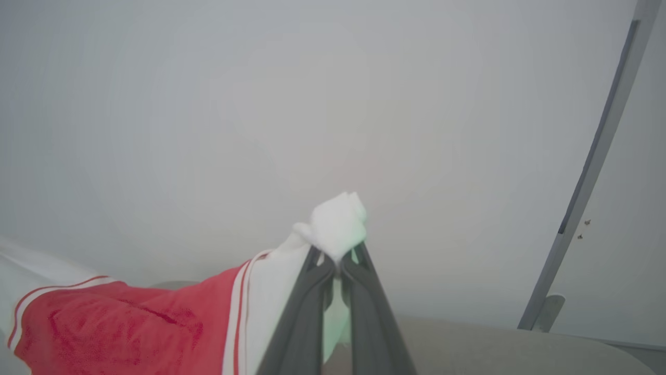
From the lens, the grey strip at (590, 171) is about 0.43 m away.
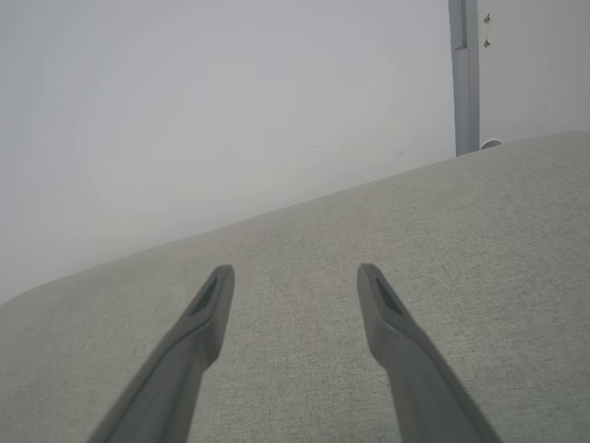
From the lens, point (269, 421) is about 0.21 m away.
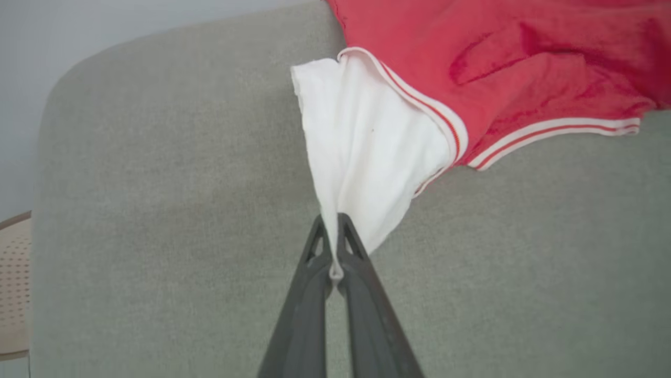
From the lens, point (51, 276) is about 0.22 m away.
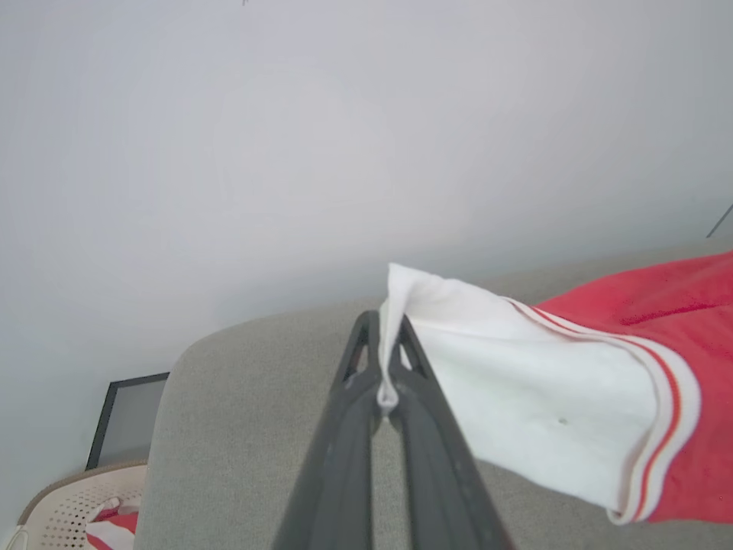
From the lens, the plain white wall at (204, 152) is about 0.46 m away.
